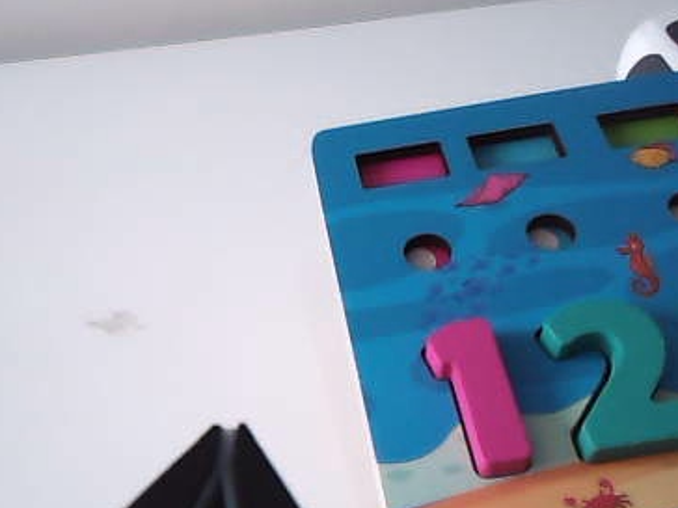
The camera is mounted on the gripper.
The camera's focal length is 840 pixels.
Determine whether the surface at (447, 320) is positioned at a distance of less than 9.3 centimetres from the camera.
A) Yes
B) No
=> B
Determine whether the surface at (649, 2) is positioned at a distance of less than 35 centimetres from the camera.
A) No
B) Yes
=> A
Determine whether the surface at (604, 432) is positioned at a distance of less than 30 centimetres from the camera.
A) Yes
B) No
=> A
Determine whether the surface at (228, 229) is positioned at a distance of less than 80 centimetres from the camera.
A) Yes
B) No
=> A
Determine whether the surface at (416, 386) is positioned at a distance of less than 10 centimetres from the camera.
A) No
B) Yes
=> A
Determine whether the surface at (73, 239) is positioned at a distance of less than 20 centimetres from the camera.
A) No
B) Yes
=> A
